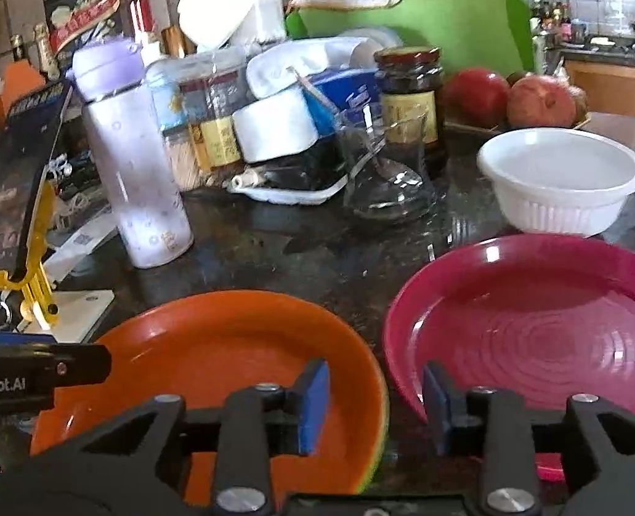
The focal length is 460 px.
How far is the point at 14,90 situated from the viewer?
2.253 feet

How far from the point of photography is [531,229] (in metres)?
0.28

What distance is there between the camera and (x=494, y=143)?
31.6 cm

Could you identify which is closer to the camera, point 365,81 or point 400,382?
point 400,382

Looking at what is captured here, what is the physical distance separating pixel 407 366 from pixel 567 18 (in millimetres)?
2635

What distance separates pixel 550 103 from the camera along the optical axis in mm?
411

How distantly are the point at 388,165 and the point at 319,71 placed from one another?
0.489 feet

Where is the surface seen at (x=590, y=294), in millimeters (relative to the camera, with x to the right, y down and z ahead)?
(161, 22, 238)

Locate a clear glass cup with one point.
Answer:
[387, 173]

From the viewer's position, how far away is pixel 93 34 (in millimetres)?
815

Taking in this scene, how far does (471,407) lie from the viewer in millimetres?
91

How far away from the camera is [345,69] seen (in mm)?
442

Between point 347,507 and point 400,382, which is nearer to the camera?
point 347,507

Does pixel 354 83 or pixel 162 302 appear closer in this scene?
pixel 162 302

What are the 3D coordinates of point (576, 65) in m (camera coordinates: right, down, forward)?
(1.276, -0.988, 1.908)

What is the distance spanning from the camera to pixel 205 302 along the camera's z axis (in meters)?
0.27

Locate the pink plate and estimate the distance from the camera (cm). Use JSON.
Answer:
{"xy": [553, 327], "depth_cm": 22.6}

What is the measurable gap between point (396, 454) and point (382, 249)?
0.17 metres

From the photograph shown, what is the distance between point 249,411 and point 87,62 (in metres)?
0.32
